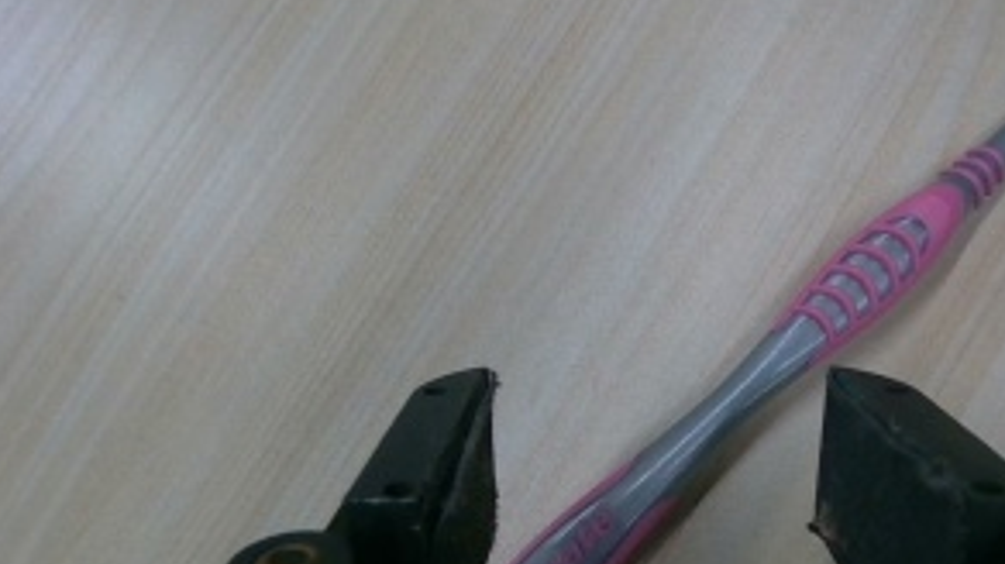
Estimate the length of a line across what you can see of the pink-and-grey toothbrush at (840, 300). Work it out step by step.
True size: about 1.3 cm
Opposite edges: (817, 276), (867, 329)
Size in pixels = sqrt((867 - 817)^2 + (329 - 276)^2) = 73 px
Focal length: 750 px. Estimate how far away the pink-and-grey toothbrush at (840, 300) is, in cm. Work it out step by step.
Distance = focal length * true size / size in pixels = 750 * 1.3 / 73 = 13.4 cm
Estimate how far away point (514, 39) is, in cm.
16.6
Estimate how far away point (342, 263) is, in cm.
16.2
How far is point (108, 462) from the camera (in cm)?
16.3
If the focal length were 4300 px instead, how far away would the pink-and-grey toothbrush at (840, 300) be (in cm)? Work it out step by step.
Distance = focal length * true size / size in pixels = 4300 * 1.3 / 73 = 76.6 cm
